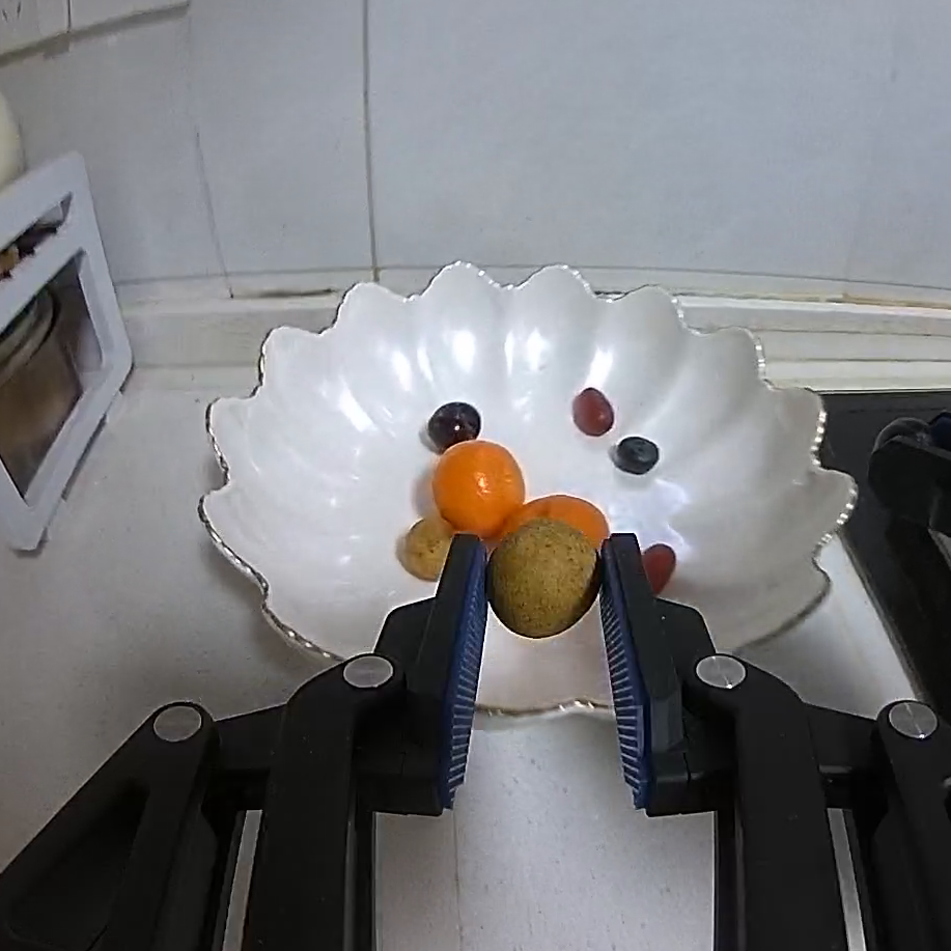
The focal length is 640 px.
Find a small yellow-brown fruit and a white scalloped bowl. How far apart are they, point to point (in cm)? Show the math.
Small yellow-brown fruit: at (540, 571), depth ≈ 11.2 cm
White scalloped bowl: at (328, 459), depth ≈ 30.4 cm
Offset across the image ≈ 10.6 cm
Depth offset = 30.4 - 11.2 = 19.2 cm
Distance = sqrt(offset across the image^2 + depth offset^2) = sqrt(10.6^2 + 19.2^2) = 21.9 cm
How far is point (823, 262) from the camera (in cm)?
43.0
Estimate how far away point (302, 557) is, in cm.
24.3
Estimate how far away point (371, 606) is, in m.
0.246
